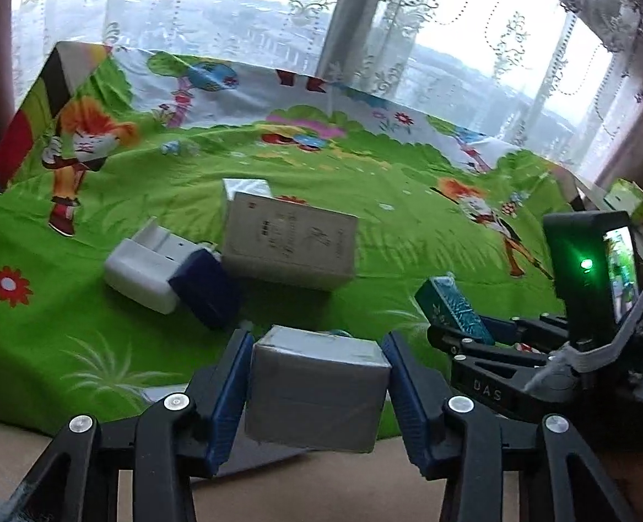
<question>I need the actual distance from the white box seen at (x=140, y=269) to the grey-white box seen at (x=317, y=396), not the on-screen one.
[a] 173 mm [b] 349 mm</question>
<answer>a</answer>
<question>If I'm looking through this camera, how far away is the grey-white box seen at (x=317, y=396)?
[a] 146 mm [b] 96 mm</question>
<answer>b</answer>
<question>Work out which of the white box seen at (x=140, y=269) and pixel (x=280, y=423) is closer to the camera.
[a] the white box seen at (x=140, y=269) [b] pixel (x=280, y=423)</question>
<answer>b</answer>
